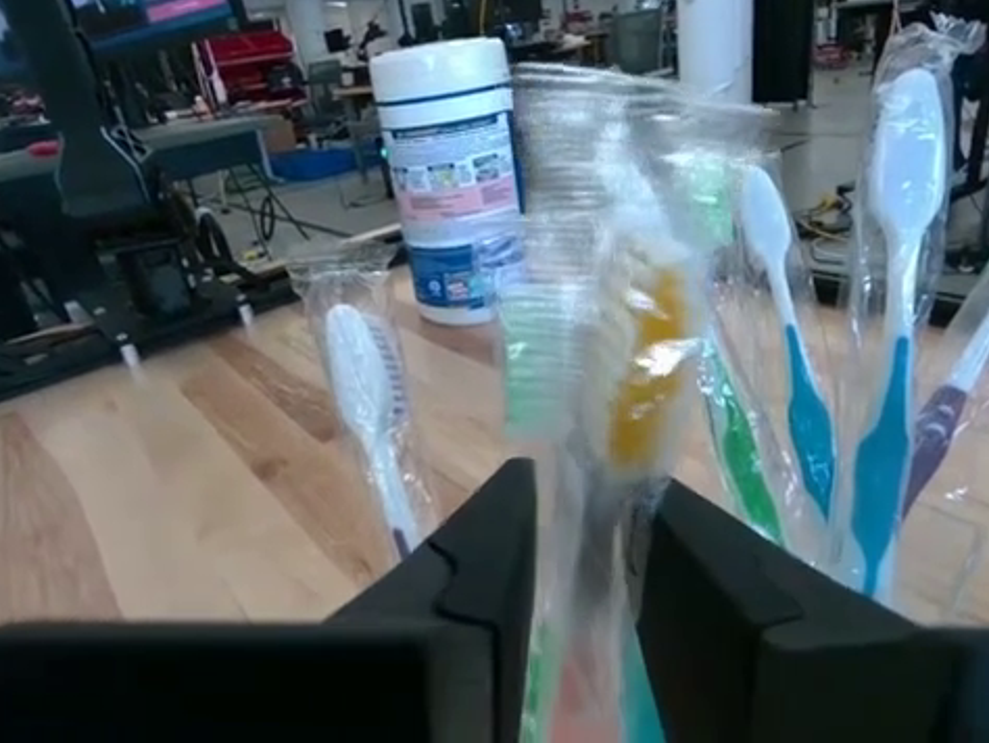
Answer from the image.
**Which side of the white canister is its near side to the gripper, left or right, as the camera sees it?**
right

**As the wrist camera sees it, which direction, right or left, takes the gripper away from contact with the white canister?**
right

